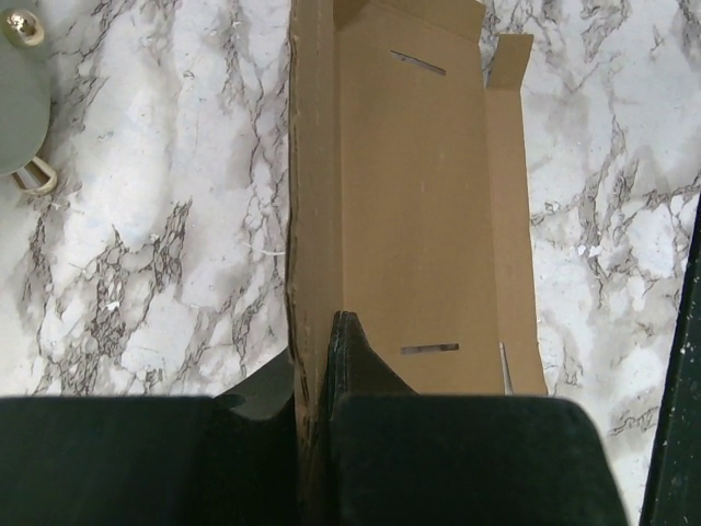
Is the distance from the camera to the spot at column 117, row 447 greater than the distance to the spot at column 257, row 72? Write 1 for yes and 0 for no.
0
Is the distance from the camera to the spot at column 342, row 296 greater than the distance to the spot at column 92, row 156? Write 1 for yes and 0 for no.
0
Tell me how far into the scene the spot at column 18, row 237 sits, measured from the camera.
Roughly 30.5 cm.
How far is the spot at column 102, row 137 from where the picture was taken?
Roughly 32.1 cm.
